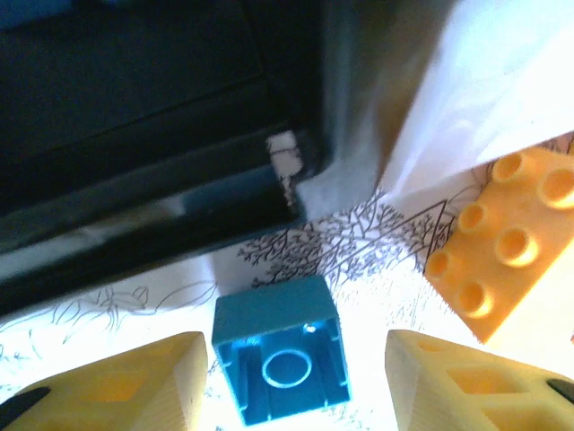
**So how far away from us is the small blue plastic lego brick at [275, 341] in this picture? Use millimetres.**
Around 90 millimetres.

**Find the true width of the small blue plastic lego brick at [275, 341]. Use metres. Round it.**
Looks like 0.03 metres.

